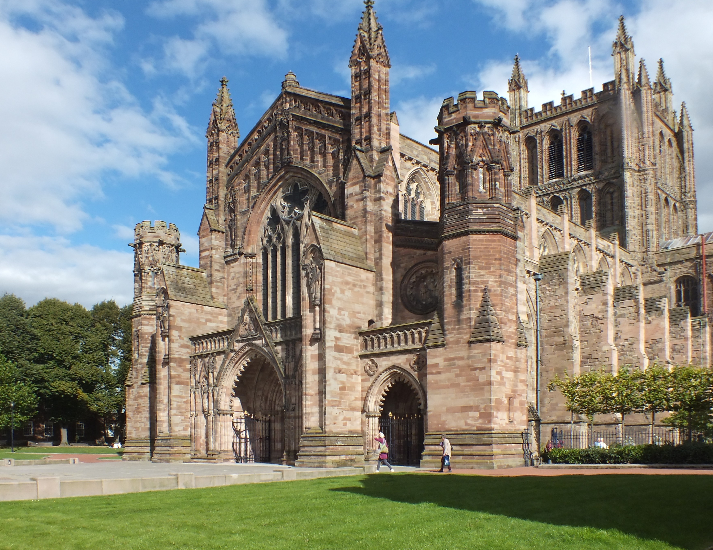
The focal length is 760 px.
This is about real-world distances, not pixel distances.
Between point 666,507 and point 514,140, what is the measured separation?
57.3 meters

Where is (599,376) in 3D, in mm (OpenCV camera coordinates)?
(9606, 4001, 29974)

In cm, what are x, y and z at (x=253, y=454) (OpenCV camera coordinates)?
(-439, 766, 3244)

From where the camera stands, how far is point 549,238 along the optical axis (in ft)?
144

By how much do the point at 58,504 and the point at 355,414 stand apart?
1370cm

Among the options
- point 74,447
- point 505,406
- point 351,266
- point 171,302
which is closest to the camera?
point 505,406

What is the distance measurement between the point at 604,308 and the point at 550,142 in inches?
1199

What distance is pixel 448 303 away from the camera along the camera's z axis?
2469 centimetres

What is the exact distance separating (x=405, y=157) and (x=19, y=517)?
24.2m

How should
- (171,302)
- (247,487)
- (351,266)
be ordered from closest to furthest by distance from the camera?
1. (247,487)
2. (351,266)
3. (171,302)

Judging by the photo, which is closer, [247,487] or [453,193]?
[247,487]

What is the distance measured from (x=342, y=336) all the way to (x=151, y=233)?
17455mm

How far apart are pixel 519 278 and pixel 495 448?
1052 cm

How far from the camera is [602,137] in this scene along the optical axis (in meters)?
60.2

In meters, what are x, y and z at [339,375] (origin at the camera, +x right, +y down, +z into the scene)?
(-0.59, 3.54, 26.75)

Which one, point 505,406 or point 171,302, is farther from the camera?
point 171,302

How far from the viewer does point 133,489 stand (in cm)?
1689

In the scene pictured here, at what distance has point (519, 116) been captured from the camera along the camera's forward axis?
6717cm

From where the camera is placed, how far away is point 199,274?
36.2 m

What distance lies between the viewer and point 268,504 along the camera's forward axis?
45.7 feet

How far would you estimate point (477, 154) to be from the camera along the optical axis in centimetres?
2566

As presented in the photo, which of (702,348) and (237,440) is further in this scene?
(702,348)

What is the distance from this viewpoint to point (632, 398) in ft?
95.8
